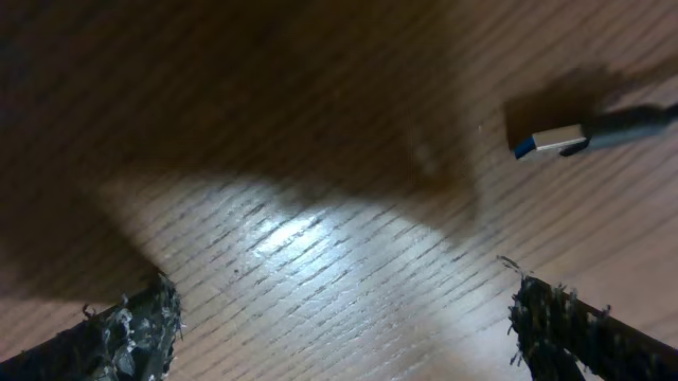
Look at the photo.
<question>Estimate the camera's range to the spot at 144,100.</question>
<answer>Roughly 7.5 cm.</answer>
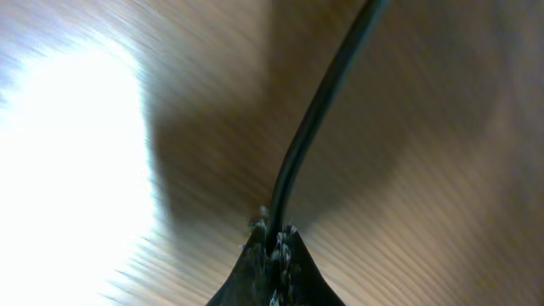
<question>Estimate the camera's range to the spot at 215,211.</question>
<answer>Roughly 9.1 cm.</answer>
